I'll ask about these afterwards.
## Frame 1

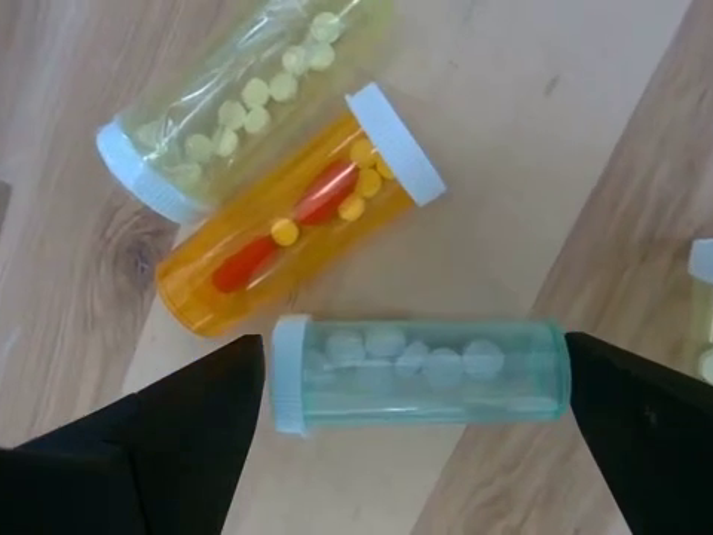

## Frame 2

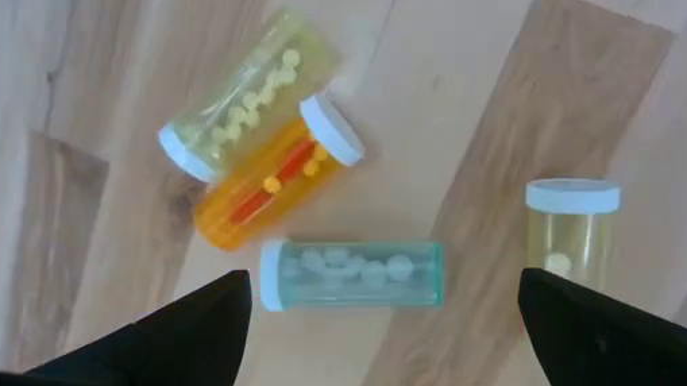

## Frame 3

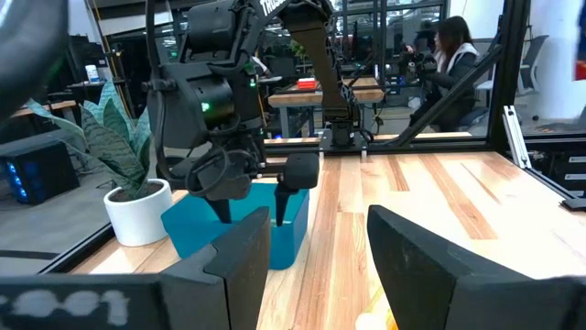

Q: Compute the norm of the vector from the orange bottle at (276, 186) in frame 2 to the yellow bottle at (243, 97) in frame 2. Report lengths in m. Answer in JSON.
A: {"answer_m": 0.035}
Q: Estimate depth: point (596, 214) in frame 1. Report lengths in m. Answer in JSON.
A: {"answer_m": 0.111}
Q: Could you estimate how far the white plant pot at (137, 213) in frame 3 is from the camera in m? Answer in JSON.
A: {"answer_m": 0.436}
